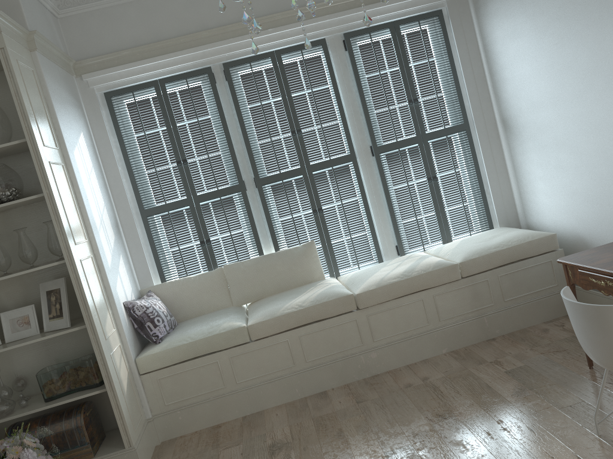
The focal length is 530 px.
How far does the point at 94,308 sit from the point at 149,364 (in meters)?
0.62

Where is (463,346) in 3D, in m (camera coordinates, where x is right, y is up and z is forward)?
(1.14, -0.85, 3.85)

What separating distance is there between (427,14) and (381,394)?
3.07m

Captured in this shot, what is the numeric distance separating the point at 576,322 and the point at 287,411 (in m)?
2.04

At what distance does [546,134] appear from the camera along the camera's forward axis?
3.88 metres

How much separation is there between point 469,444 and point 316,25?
3.30 m

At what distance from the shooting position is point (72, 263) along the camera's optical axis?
122 inches

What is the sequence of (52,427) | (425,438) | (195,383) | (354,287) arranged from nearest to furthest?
(425,438)
(52,427)
(195,383)
(354,287)

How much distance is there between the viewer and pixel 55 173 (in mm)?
3195

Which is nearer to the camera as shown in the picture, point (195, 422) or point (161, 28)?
point (195, 422)

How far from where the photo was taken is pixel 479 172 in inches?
180

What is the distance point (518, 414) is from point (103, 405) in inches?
102

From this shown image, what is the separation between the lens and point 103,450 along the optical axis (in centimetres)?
326

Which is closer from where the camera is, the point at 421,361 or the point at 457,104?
the point at 421,361

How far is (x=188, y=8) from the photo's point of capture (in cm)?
421

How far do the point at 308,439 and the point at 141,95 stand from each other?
2853 millimetres

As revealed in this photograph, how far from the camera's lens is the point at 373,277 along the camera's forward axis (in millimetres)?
3945

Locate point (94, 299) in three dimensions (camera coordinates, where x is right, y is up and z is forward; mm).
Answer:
(-1297, -427, 3254)

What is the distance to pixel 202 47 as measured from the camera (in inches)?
166

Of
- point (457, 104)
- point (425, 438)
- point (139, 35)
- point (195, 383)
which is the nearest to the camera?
point (425, 438)

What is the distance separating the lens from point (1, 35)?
2959 mm

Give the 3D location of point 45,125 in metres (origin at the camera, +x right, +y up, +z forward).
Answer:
(-1.60, 0.64, 3.26)

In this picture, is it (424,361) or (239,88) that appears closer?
(424,361)
